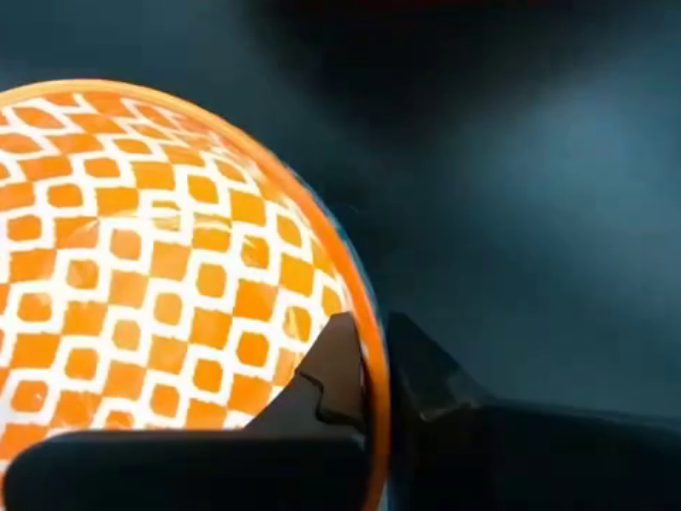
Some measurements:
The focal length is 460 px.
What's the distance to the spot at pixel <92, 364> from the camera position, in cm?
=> It's roughly 15.8 cm from the lens.
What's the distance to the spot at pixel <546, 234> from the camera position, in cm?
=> It's roughly 18.6 cm from the lens.
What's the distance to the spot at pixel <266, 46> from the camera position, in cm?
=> It's roughly 19.8 cm from the lens.
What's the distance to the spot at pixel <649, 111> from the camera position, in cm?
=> It's roughly 17.4 cm from the lens.
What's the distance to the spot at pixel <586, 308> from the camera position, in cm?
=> It's roughly 18.5 cm from the lens.
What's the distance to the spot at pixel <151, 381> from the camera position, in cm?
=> It's roughly 16.0 cm from the lens.
